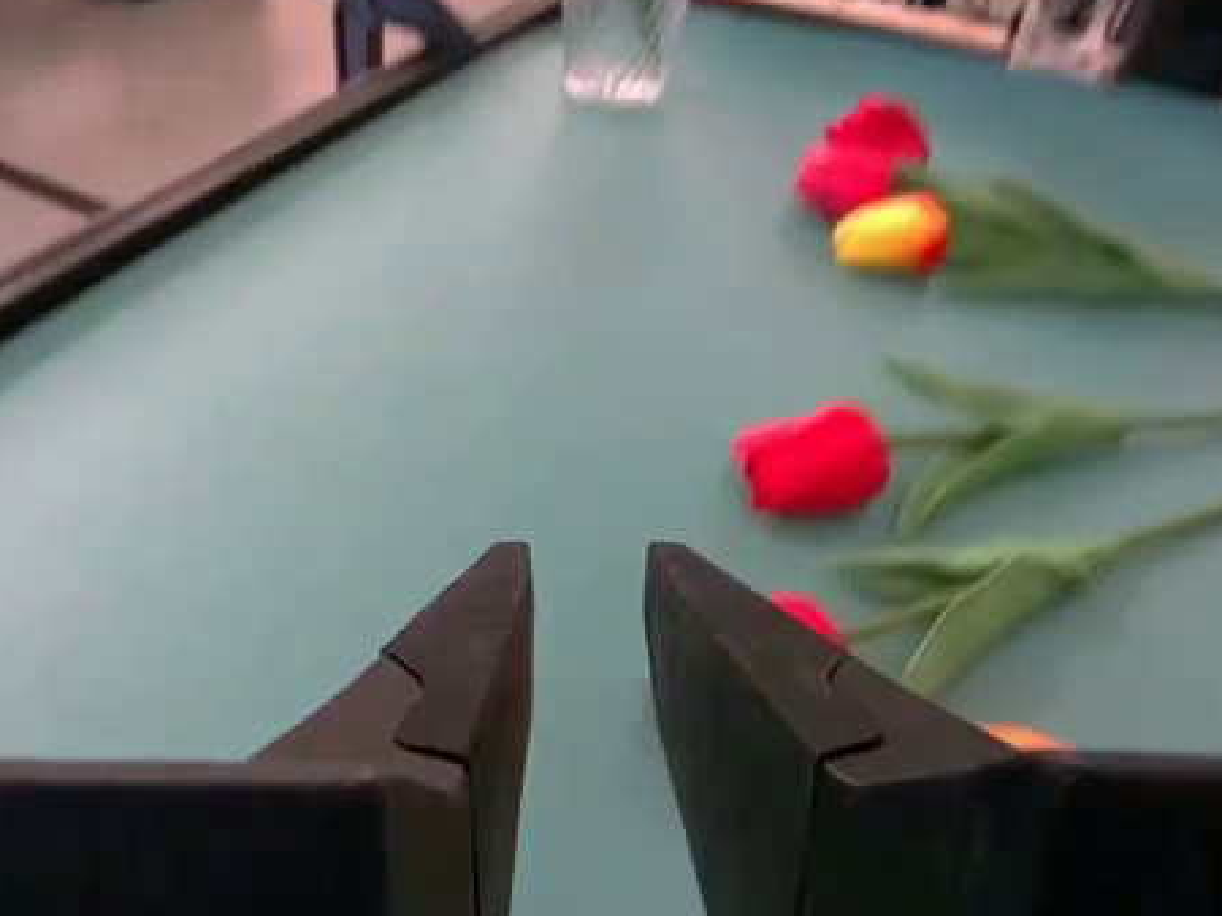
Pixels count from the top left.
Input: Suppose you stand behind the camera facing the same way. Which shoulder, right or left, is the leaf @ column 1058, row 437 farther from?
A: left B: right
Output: A: left
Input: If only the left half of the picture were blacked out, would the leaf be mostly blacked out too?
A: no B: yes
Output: A: no
